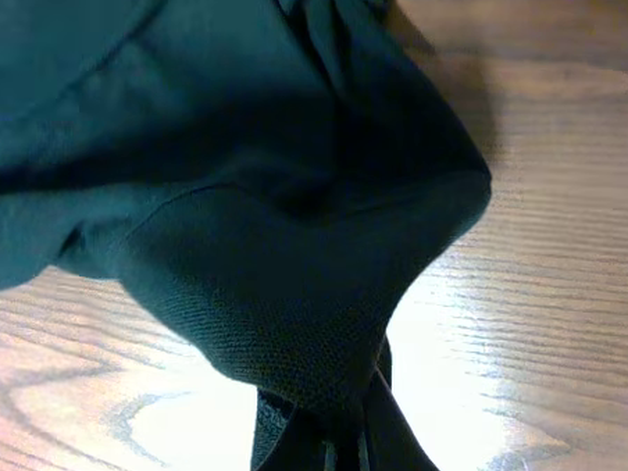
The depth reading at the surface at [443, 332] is 0.243 m.
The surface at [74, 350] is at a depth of 0.312 m.
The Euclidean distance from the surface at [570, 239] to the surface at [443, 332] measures 0.081 m.
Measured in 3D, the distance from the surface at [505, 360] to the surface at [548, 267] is 0.055 m.
